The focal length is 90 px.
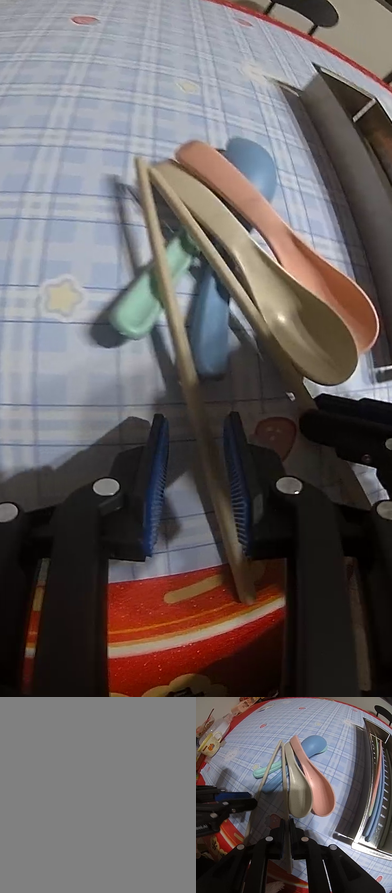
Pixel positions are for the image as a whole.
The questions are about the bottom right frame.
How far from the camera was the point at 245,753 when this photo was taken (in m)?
0.200

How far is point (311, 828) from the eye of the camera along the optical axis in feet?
0.402

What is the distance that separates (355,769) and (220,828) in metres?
0.302

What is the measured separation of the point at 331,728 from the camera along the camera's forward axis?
0.559 feet

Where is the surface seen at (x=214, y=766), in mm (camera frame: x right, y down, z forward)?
(-288, -107, 233)

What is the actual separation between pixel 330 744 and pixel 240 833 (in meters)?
0.246

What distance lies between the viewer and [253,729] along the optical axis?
0.236 meters

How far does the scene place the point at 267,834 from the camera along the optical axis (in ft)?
0.432

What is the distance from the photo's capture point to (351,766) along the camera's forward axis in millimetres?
135

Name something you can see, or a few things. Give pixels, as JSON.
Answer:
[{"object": "blue plaid tablecloth", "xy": [339, 724]}, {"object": "black stool", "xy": [383, 712]}, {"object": "yellow-rimmed mug", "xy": [210, 745]}, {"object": "clear plastic container", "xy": [221, 726]}]

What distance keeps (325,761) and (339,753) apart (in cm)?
3.5

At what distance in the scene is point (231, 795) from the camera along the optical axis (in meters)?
0.117

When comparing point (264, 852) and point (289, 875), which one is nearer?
point (264, 852)

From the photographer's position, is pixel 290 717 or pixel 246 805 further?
pixel 290 717

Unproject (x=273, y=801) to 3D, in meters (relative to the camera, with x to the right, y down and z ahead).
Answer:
(-0.033, 0.010, 0.146)

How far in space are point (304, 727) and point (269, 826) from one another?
0.231 m

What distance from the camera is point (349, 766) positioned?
0.136 metres

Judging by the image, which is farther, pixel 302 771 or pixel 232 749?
pixel 232 749
